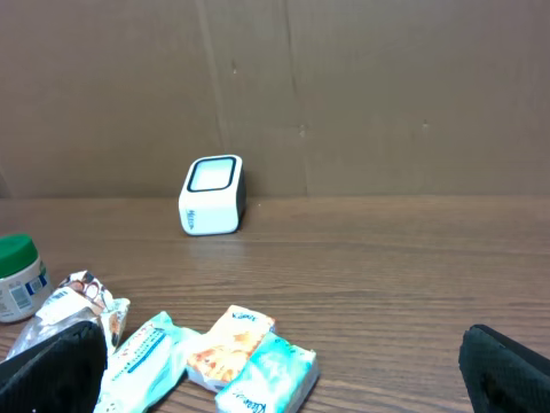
> how much left or right till im lined up with the barcode @ 20,294
No need to be exact.
Estimate: 12 inches to the left.
> how far left right up down to get on the teal pack @ 272,384
No need to be exact.
0 inches to the left and 6 inches down, then it's aligned.
> How far is the teal pack @ 272,384 beyond where the jaws currently end, along the gripper axis? No need to be exact.
Approximately 5 inches.
